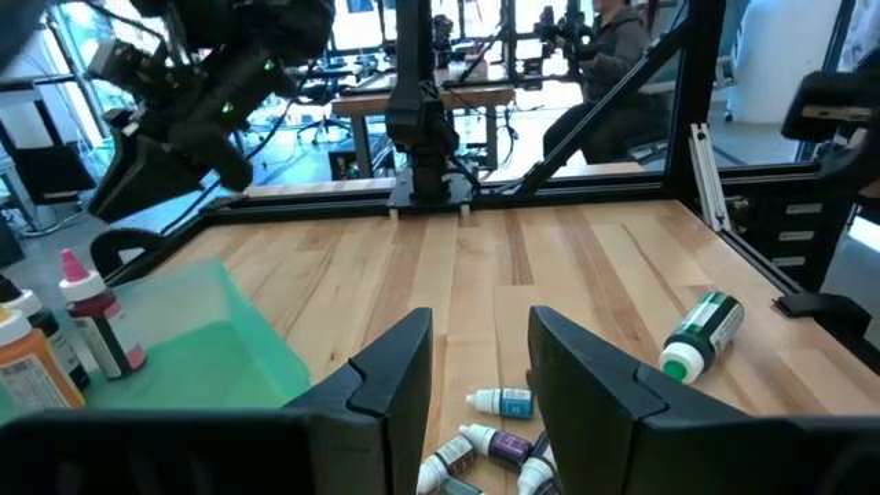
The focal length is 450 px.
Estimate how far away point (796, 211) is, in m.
0.633
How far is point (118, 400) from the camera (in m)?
0.367
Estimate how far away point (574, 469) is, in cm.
7.9
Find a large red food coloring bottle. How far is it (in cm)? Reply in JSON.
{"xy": [92, 303], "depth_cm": 36.2}
